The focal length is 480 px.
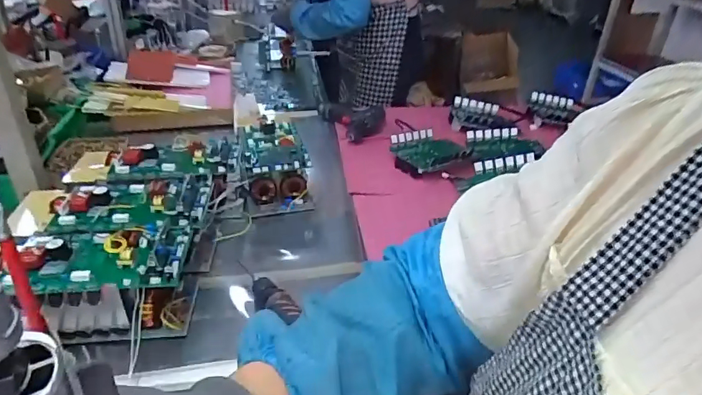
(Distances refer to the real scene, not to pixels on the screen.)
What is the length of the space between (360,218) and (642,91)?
770 mm

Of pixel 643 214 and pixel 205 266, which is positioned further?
pixel 205 266

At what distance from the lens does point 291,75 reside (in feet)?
5.600

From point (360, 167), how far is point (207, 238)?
14.98 inches

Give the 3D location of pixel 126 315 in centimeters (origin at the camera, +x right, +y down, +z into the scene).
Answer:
(-30.9, 16.2, 66.4)

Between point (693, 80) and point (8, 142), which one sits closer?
point (693, 80)

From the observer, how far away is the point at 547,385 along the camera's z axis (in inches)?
8.80

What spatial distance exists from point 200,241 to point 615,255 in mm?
731

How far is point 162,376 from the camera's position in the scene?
619 mm

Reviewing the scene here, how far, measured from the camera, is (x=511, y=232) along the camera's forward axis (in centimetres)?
29.0

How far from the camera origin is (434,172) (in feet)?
3.491

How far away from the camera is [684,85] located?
0.753 ft

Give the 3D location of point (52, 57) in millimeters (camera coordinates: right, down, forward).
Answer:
(-894, -422, 1436)

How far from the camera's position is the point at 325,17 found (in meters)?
1.627

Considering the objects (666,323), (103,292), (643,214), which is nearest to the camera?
(666,323)

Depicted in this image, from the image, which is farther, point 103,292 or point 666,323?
point 103,292

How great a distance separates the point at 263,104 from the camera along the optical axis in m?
1.385

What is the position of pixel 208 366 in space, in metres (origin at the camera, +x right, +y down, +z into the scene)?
(-0.189, 0.223, 0.639)

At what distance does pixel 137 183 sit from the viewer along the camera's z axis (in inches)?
32.93

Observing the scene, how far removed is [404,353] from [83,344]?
1.762ft

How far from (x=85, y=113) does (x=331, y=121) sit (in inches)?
25.28

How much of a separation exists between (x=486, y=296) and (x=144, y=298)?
529 mm

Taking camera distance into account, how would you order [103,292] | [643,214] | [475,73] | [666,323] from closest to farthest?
[666,323], [643,214], [103,292], [475,73]
